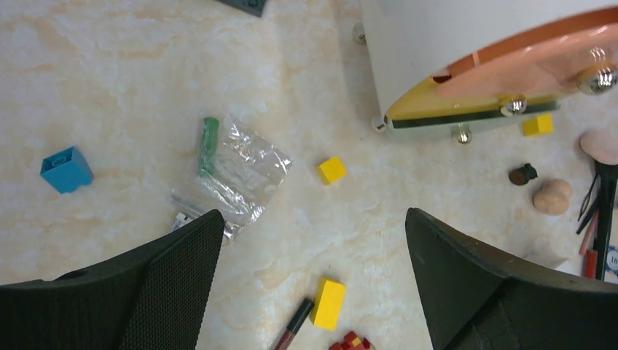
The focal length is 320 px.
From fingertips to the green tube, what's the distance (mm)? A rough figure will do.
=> around 250 millimetres
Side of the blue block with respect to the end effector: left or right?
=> left
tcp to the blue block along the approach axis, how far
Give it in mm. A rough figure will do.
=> around 122 millimetres
